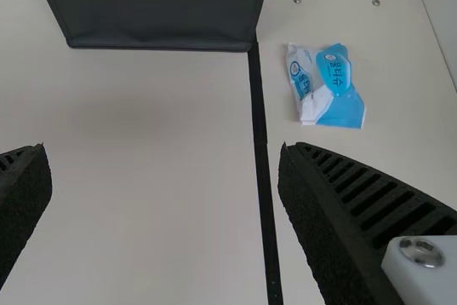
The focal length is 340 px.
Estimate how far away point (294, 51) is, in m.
0.50
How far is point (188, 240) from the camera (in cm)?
41.5
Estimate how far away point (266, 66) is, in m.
0.53
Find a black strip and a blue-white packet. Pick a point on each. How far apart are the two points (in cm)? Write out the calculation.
Black strip: at (254, 76), depth ≈ 52.1 cm
Blue-white packet: at (328, 100), depth ≈ 45.0 cm
Offset across the image ≈ 9.7 cm
Depth offset = 52.1 − 45.0 = 7.1 cm
Distance = √(offset across the image² + depth offset²) = √(9.7² + 7.1²) = 12.0 cm
